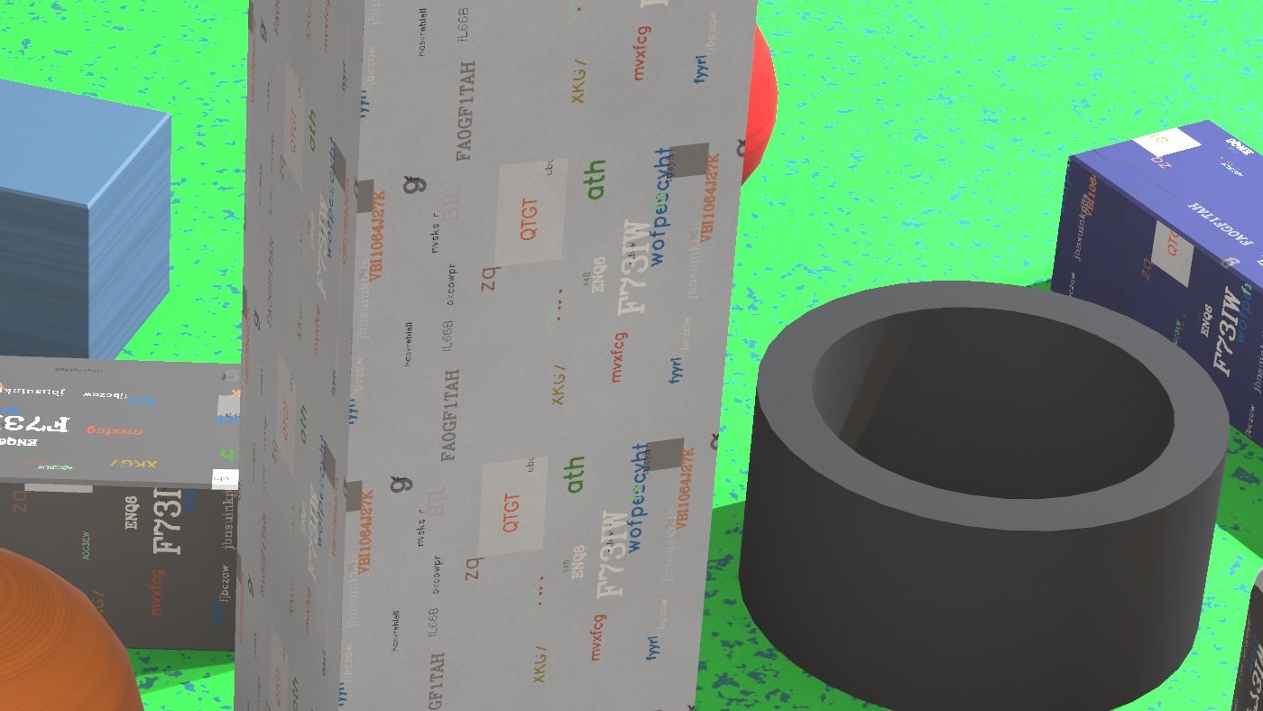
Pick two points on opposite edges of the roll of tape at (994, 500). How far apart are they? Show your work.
True span ≈ 9.7 cm
Edge pixels: (748, 477), (1215, 522)
Span in the image = √((1215 − 748)² + (522 − 477)²) = 469 px
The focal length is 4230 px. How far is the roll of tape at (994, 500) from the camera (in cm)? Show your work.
Depth = focal length × true span ÷ span in the image = 4230 × 9.7 ÷ 469 = 87.5 cm
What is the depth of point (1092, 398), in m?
0.917
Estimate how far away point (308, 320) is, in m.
0.755
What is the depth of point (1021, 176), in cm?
107.0
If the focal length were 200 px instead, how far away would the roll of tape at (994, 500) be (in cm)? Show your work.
Depth = focal length × true span ÷ span in the image = 200 × 9.7 ÷ 469 = 4.1 cm
